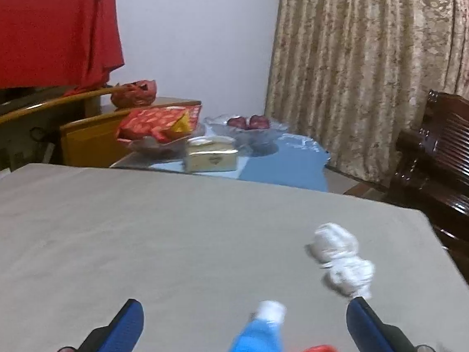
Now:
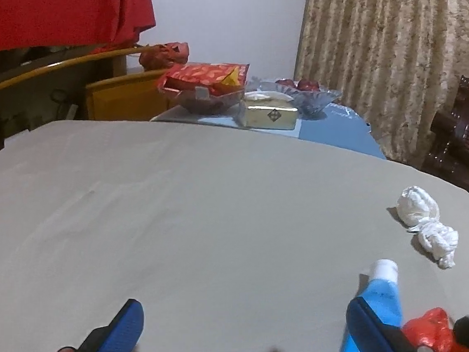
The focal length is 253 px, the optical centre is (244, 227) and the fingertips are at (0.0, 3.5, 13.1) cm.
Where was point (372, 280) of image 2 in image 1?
[253, 320]
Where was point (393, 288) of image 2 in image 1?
[273, 328]
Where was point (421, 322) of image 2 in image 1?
out of view
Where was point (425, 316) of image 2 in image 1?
out of view
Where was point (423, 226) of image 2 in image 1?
[335, 262]
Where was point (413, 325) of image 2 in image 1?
out of view
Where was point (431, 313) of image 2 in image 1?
[311, 350]
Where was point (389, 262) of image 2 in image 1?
[273, 303]
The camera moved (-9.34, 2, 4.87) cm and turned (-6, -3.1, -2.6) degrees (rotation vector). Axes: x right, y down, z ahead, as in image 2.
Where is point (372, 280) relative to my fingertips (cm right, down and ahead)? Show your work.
Same point in image 1: (253, 320)
Lens distortion: too large to triangulate
Depth by eye ≈ 20.0 cm
Right of the camera ≈ 11.3 cm
Down from the camera ≈ 4.7 cm
Offset = (right, down, depth) − fingertips = (11.3, 4.7, 20.0) − (0.0, 3.5, 13.1) = (11.3, 1.2, 6.9) cm
Between the fingers? no
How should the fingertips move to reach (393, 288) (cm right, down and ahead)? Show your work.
Same point in image 1: (273, 328)
Lens distortion: too large to triangulate
Depth by eye ≈ 18.7 cm
Right of the camera ≈ 12.9 cm
Down from the camera ≈ 5.3 cm
Offset = (right, down, depth) − fingertips = (12.9, 5.3, 18.7) − (0.0, 3.5, 13.1) = (12.9, 1.8, 5.6) cm
Between the fingers? no
